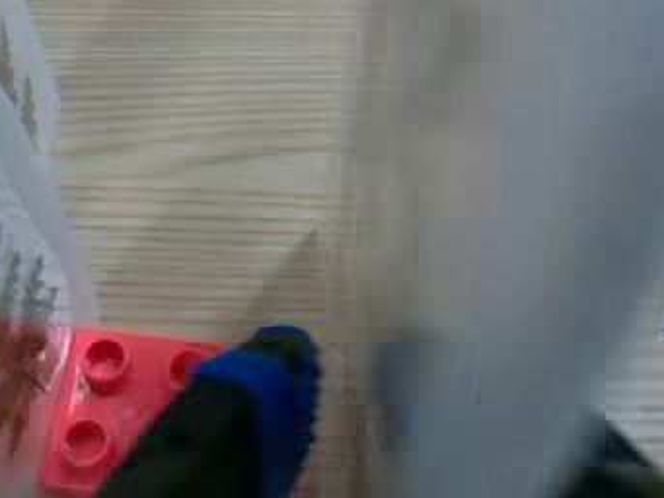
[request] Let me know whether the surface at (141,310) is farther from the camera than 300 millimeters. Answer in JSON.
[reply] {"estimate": false}
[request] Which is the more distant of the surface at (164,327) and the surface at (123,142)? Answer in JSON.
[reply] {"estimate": "surface at (123,142)"}
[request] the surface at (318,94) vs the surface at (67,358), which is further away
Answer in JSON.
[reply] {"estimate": "surface at (318,94)"}
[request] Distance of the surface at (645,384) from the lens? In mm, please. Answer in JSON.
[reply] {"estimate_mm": 175}
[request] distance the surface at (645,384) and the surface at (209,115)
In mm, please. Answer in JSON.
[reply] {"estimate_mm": 127}
